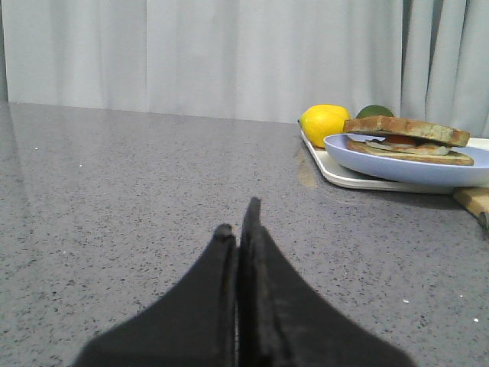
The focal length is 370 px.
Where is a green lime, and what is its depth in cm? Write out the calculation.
Location: (367, 110)
Endpoints: (359, 111), (389, 110)
Apparent size = √((389 - 359)² + (111 - 110)²) = 30 px
Physical size ≈ 5.2 cm
Distance from the camera = focal length · physical size / apparent size = 370 · 5.2 / 30 = 64.1 cm
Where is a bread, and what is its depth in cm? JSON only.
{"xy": [374, 125], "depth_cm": 46.6}
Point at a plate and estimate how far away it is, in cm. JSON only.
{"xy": [387, 168], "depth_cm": 40.9}
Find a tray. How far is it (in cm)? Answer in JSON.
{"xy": [344, 177], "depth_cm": 47.7}
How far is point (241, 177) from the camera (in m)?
0.469
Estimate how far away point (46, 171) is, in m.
0.448
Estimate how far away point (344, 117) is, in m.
0.619
